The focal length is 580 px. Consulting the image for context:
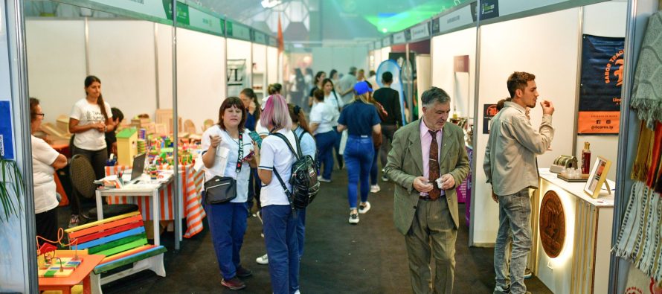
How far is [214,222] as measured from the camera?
13.5 feet

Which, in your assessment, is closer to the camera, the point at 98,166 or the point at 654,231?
the point at 654,231

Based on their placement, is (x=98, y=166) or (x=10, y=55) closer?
(x=10, y=55)

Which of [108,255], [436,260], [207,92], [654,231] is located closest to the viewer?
[654,231]

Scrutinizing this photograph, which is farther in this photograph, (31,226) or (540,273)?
(540,273)

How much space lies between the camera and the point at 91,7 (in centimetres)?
325

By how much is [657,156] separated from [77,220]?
5.18m

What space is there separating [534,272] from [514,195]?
107 cm

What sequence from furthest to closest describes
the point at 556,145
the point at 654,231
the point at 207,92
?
the point at 207,92
the point at 556,145
the point at 654,231

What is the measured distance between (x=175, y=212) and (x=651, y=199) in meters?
3.95

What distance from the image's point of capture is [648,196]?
2.41 metres

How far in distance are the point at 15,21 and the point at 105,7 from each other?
97 centimetres

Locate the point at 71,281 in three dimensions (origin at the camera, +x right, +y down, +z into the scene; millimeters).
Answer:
(-1387, 718, 3096)

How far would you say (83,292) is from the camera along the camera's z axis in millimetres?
3432

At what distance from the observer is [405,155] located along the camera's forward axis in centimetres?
339

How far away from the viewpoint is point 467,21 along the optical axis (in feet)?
17.0

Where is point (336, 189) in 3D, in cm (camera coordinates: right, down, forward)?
(8, 59, 805)

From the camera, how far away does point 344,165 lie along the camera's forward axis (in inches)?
393

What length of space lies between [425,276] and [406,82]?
6085 mm

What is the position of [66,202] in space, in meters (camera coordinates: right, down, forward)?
(-3.15, 0.66, 6.91)

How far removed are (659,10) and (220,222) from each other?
9.66ft

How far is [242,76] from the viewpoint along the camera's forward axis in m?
8.52

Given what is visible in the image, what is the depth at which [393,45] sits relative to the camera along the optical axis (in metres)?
11.0
